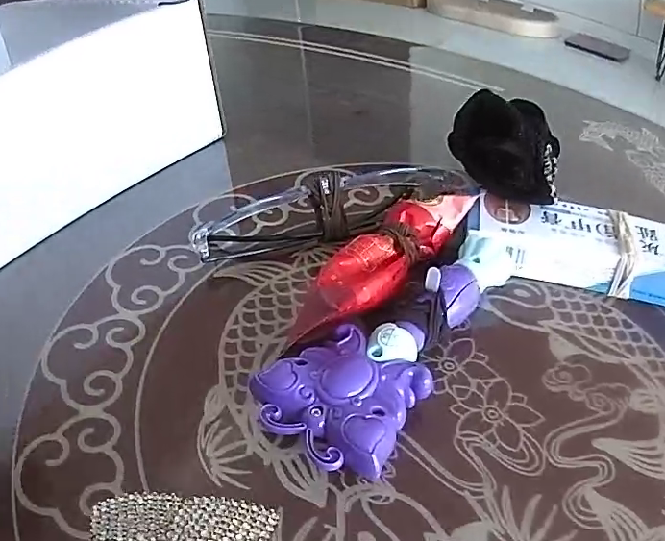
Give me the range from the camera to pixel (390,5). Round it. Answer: 2.69 m.
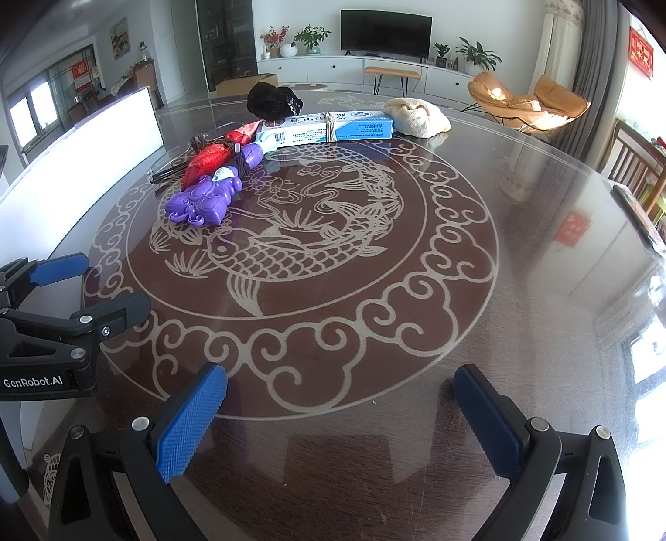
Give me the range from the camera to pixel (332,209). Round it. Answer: 0.18 m.
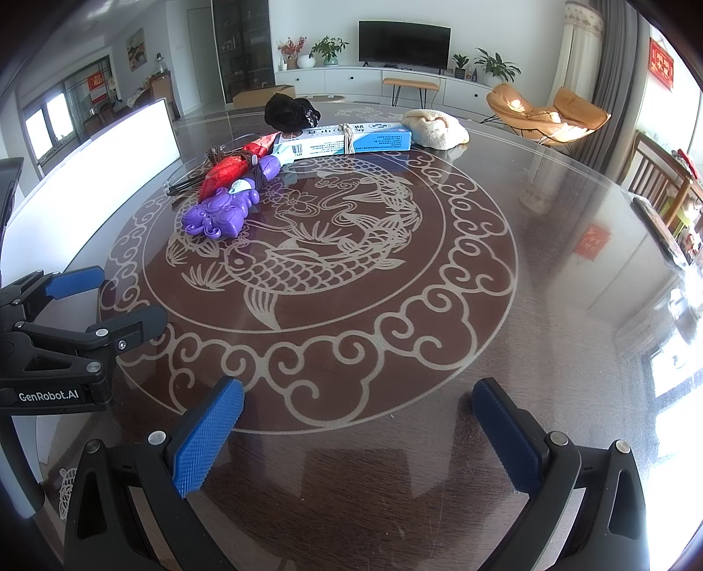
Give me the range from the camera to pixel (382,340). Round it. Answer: 0.13 m.
